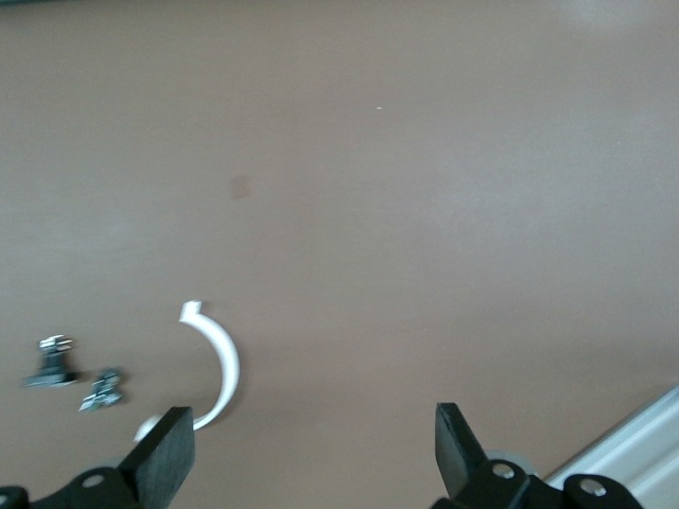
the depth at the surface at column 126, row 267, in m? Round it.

0.56 m

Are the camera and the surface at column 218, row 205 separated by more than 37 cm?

yes

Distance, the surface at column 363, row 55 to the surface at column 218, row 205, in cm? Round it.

28 cm

